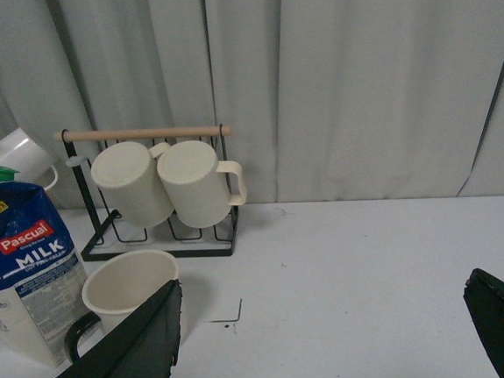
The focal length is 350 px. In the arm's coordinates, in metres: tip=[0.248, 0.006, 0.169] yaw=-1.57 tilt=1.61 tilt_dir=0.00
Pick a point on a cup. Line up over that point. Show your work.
Cup: pixel (127, 288)
Going straight down, the gripper lands: below the picture
Offset right in the picture ≈ -0.192 m
Offset up in the picture ≈ 0.233 m
Picture right, in the arm's axes = (cos(yaw), sin(yaw)) = (cos(-1.57), sin(-1.57)) = (0.001, -1.000)
Picture up, in the arm's axes = (-sin(yaw), cos(yaw)) = (1.000, 0.001)
Move = offset right × picture right + offset up × picture up = -0.192 × (0.001, -1.000) + 0.233 × (1.000, 0.001) = (0.233, 0.192) m
Goal = tip + move = (0.248, 0.006) + (0.233, 0.192) = (0.481, 0.198) m
Distance to move = √(0.233² + 0.192²) = 0.302 m
Already lined up (within 0.02 m)? 0.302 ≥ 0.02, so no
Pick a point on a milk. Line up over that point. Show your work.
Milk: pixel (35, 269)
Going straight down, the gripper lands: below the picture
Offset right in the picture ≈ -0.243 m
Offset up in the picture ≈ 0.181 m
Picture right, in the arm's axes = (cos(yaw), sin(yaw)) = (cos(-1.57), sin(-1.57)) = (0.001, -1.000)
Picture up, in the arm's axes = (-sin(yaw), cos(yaw)) = (1.000, 0.001)
Move = offset right × picture right + offset up × picture up = -0.243 × (0.001, -1.000) + 0.181 × (1.000, 0.001) = (0.181, 0.243) m
Goal = tip + move = (0.248, 0.006) + (0.181, 0.243) = (0.429, 0.249) m
Distance to move = √(0.181² + 0.243²) = 0.303 m
Already lined up (within 0.02 m)? 0.303 ≥ 0.02, so no
